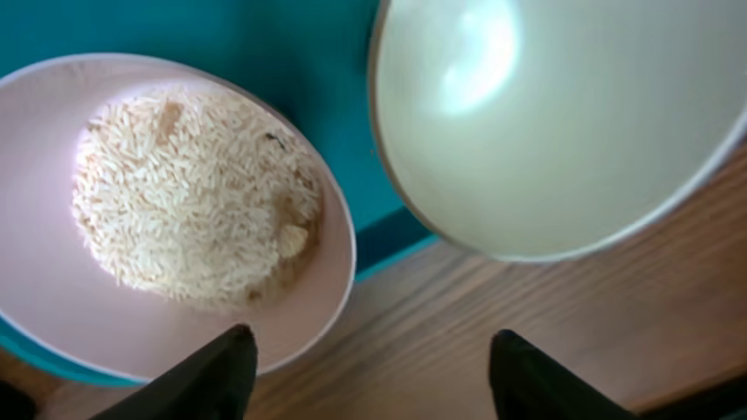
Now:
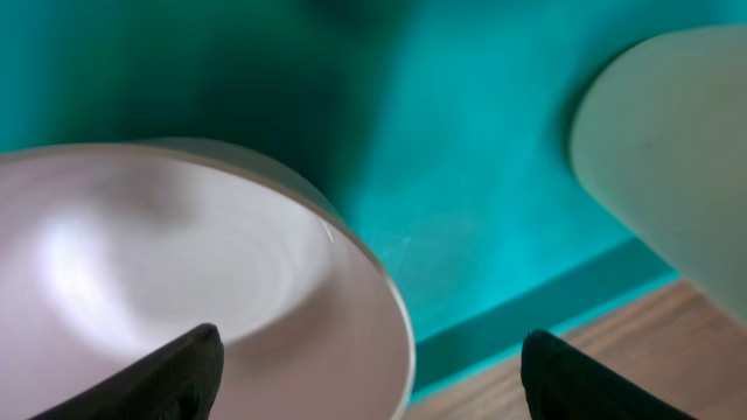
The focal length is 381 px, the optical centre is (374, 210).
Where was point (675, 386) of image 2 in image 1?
[576, 321]
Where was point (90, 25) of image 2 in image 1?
out of view
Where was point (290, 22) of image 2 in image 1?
out of view
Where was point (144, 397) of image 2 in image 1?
on the gripper
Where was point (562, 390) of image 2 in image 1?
on the gripper
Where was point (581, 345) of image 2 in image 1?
[465, 276]
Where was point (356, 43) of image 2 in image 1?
out of view
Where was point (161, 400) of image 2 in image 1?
on the gripper
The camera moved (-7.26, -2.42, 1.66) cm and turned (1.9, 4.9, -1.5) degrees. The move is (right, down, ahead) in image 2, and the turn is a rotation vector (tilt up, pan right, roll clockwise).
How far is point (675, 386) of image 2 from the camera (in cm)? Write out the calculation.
In image 1: (576, 321)
Lens distortion: small
Without the rotation = (576, 321) rotated by (-1.9, -4.9, 1.5) degrees = (535, 335)
Parallax in x = 535 - 675 = -140 px
Pixels from centre = 535 - 374 = 161 px
Depth = (focal length * move right - pixels from centre * move ahead) / parallax = (381 * (-7.26) - 161 * 1.66) / (-140) = (-2766.06 - 267.26) / (-140) = -3033.32 / (-140) = 21.7 cm
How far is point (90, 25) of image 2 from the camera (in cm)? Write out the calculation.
In image 1: out of view, so can't triangulate
Depth ~ 9.5 cm
